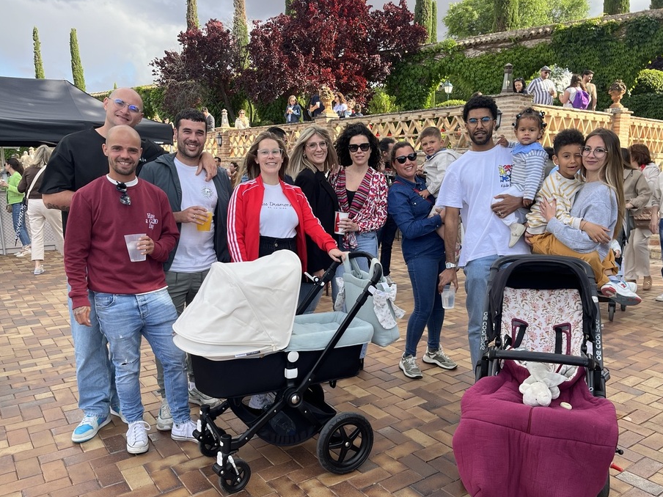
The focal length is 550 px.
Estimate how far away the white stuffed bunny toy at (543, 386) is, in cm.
252.7
